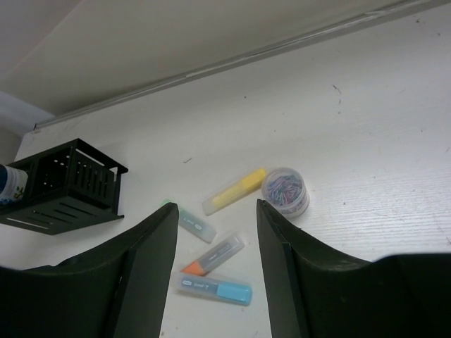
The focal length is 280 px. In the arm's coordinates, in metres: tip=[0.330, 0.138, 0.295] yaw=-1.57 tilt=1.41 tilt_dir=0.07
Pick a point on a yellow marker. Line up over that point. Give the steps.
Yellow marker: at (249, 183)
Going straight down, the gripper lands at: (301, 279)
Error right in the picture ≈ -0.058 m
Error up in the picture ≈ 0.144 m
Picture right, in the arm's axes = (cos(yaw), sin(yaw)) = (cos(-1.57), sin(-1.57)) = (0.001, -1.000)
Picture up, in the arm's axes = (-sin(yaw), cos(yaw)) = (1.000, 0.001)
Move = error right × picture right + error up × picture up = -0.058 × (0.001, -1.000) + 0.144 × (1.000, 0.001) = (0.144, 0.058) m
Target = tip + move = (0.330, 0.138) + (0.144, 0.058) = (0.474, 0.196) m
Distance to move = √(0.144² + 0.058²) = 0.155 m
Already lined up (within 0.02 m)? 0.155 ≥ 0.02, so no
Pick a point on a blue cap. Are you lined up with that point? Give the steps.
Blue cap: at (238, 293)
Going straight down, the gripper lands at: (301, 279)
Error right in the picture ≈ -0.083 m
Error up in the picture ≈ -0.015 m
Picture right, in the arm's axes = (cos(yaw), sin(yaw)) = (cos(-1.57), sin(-1.57)) = (0.001, -1.000)
Picture up, in the arm's axes = (-sin(yaw), cos(yaw)) = (1.000, 0.001)
Move = error right × picture right + error up × picture up = -0.083 × (0.001, -1.000) + (-0.015) × (1.000, 0.001) = (-0.015, 0.083) m
Target = tip + move = (0.330, 0.138) + (-0.015, 0.083) = (0.315, 0.221) m
Distance to move = √((-0.015)² + 0.083²) = 0.084 m
Lined up (within 0.02 m)? 0.084 ≥ 0.02, so no
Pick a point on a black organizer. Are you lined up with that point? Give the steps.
Black organizer: at (71, 193)
Going straight down, the gripper lands at: (301, 279)
Error right in the picture ≈ -0.310 m
Error up in the picture ≈ 0.125 m
Picture right, in the arm's axes = (cos(yaw), sin(yaw)) = (cos(-1.57), sin(-1.57)) = (0.001, -1.000)
Picture up, in the arm's axes = (-sin(yaw), cos(yaw)) = (1.000, 0.001)
Move = error right × picture right + error up × picture up = -0.310 × (0.001, -1.000) + 0.125 × (1.000, 0.001) = (0.125, 0.310) m
Target = tip + move = (0.330, 0.138) + (0.125, 0.310) = (0.455, 0.448) m
Distance to move = √(0.125² + 0.310²) = 0.334 m
Lined up (within 0.02 m)? 0.334 ≥ 0.02, so no
